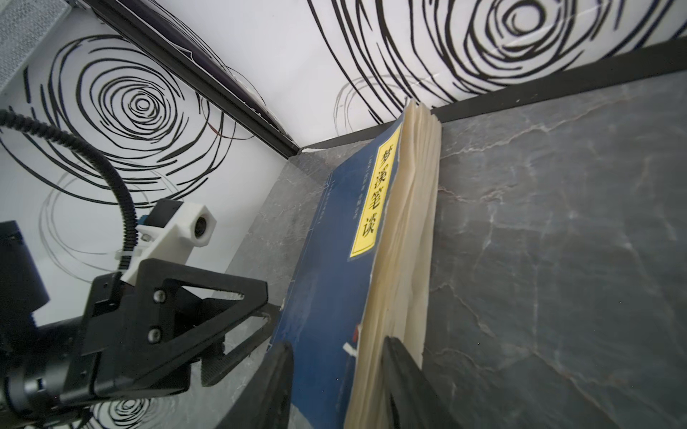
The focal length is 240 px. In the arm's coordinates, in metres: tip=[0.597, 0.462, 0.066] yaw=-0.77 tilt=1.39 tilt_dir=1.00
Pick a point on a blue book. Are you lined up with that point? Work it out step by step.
Blue book: at (334, 260)
Where the gripper would land if it went straight down: (353, 357)
Gap right in the image ≈ -0.024 m
Gap up in the image ≈ 0.066 m
Image right, in the arm's axes = (cos(yaw), sin(yaw)) = (cos(-0.77), sin(-0.77)) = (0.718, -0.696)
Image up, in the arm's axes = (-sin(yaw), cos(yaw)) = (0.696, 0.718)
Move = gap right × image right + gap up × image up = -0.024 × (0.718, -0.696) + 0.066 × (0.696, 0.718) = (0.029, 0.064) m
Target = tip + move = (0.597, 0.462) + (0.029, 0.064) = (0.626, 0.526) m
Distance to move = √(0.029² + 0.064²) = 0.070 m
Lined up (within 0.02 m)? 0.070 ≥ 0.02, so no
